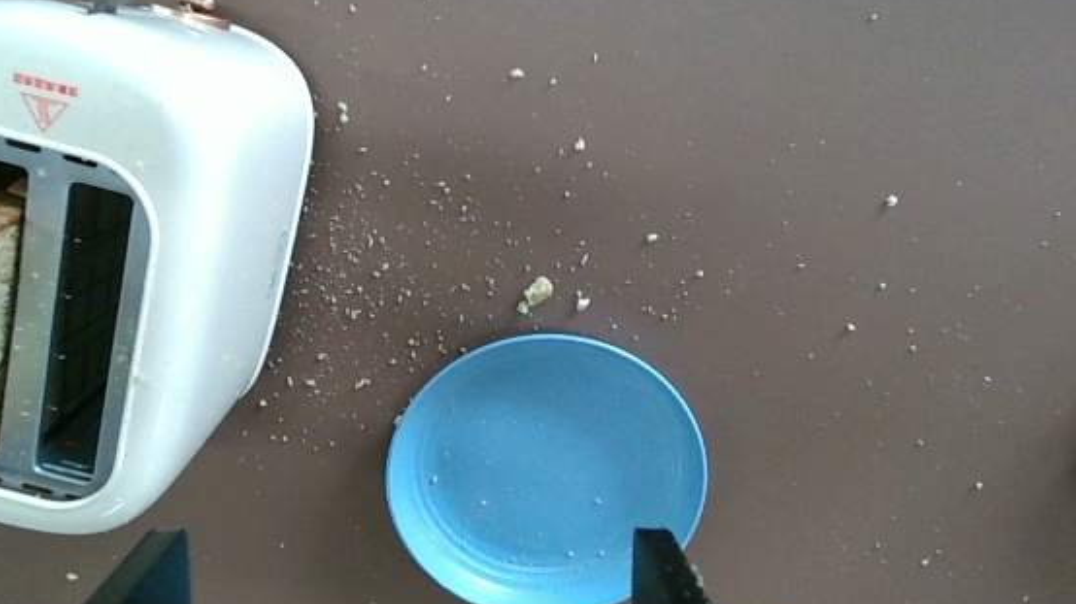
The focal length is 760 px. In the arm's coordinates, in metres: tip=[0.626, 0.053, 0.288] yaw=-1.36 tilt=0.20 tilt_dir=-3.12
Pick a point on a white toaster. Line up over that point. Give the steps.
White toaster: at (204, 175)
Spot straight below the gripper: (462, 225)
Gap right in the picture: about -0.090 m
Gap up in the picture: about 0.058 m
Picture right, in the arm's axes = (cos(yaw), sin(yaw)) = (cos(-1.36), sin(-1.36)) = (0.209, -0.978)
Picture up, in the arm's axes = (-sin(yaw), cos(yaw)) = (0.978, 0.209)
Move = gap right * picture right + gap up * picture up = -0.090 * (0.209, -0.978) + 0.058 * (0.978, 0.209) = (0.038, 0.100) m
Goal = tip + move = (0.626, 0.053) + (0.038, 0.100) = (0.664, 0.153) m
Distance to move = sqrt(0.038^2 + 0.100^2) = 0.107 m
Already lined up (within 0.02 m)? 0.107 >= 0.02, so no
